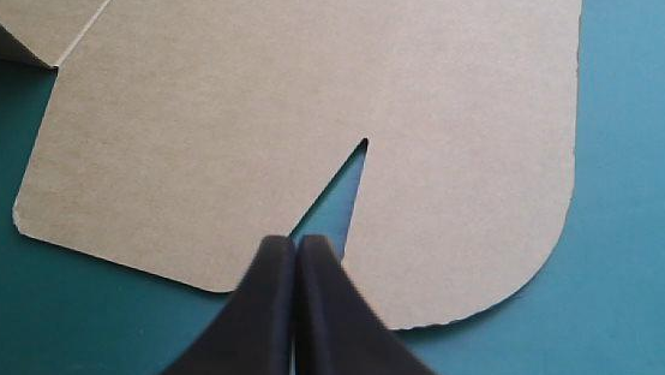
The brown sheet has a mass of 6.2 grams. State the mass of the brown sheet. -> The brown sheet has a mass of 6.2 grams.
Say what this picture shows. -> A flat brown piece that looks like cut cardboard lies on a blue-green surface, with dark gripper fingers at the bottom edge.
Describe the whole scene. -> A brown, cardboard-like sheet with a narrow V-shaped cut lies on a plain teal surface. Part of it appears folded up at the upper left, and two dark gripper fingers reach in from the bottom of the view.
Please say if the point at column 352, row 191 is on the left or right of the tool. -> right
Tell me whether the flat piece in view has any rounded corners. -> Yes, it has rounded corners.
Forward distance along the approach axis, fingertips to the point at column 352, row 191? -> 14.7 cm
